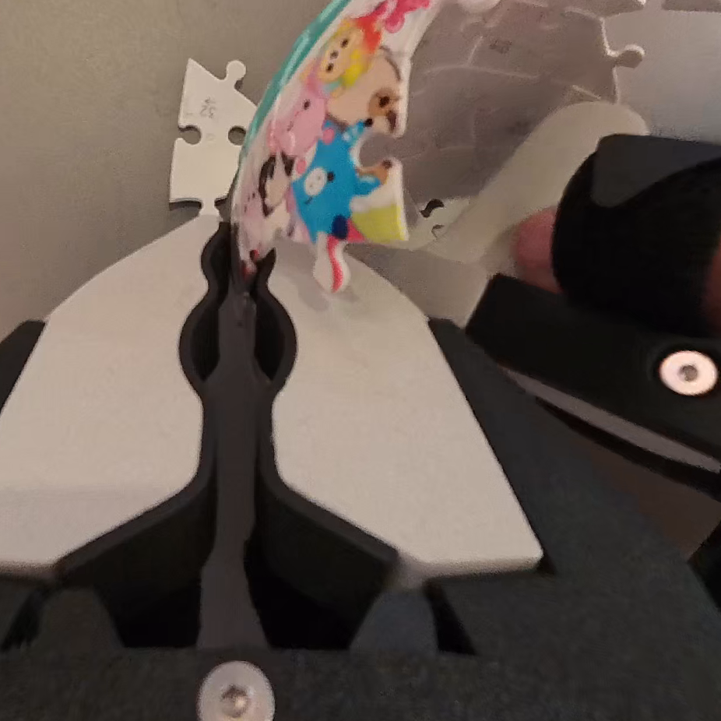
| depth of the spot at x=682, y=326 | 0.103 m |
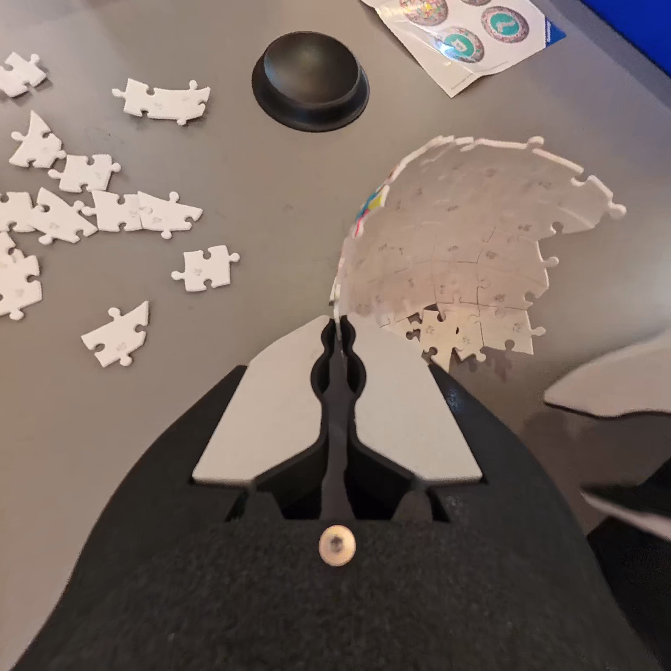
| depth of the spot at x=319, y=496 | 0.164 m |
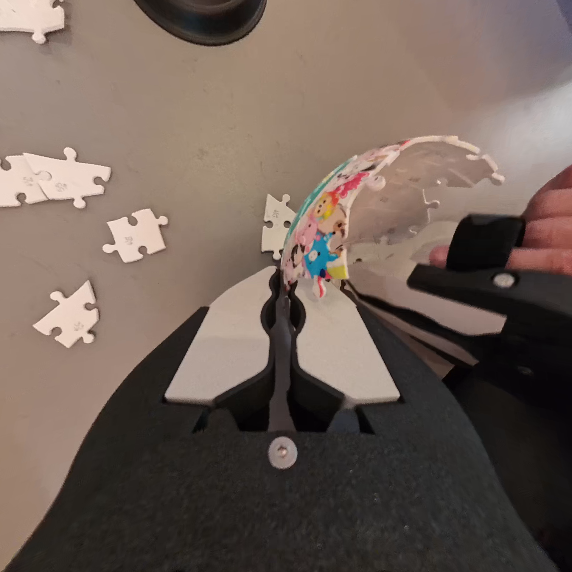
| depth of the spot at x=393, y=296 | 0.137 m |
